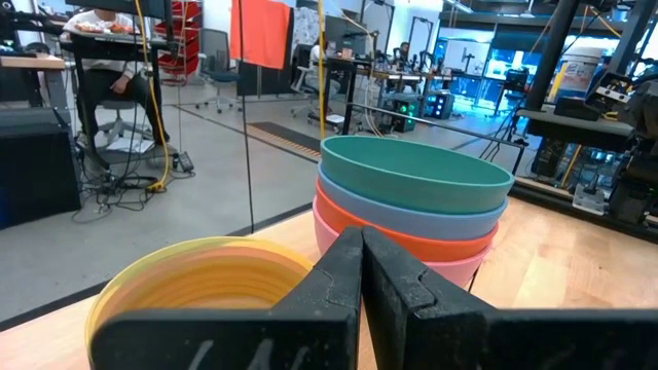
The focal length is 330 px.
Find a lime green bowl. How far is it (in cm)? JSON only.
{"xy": [407, 162], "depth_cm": 33.8}
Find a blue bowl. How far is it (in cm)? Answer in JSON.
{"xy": [428, 225], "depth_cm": 21.6}
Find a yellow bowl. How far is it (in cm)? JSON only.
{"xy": [209, 272], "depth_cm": 22.0}
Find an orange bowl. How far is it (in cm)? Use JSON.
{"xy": [430, 250], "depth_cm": 22.1}
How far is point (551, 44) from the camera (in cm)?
93.6
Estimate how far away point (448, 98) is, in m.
5.052
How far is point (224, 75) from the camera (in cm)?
457.4
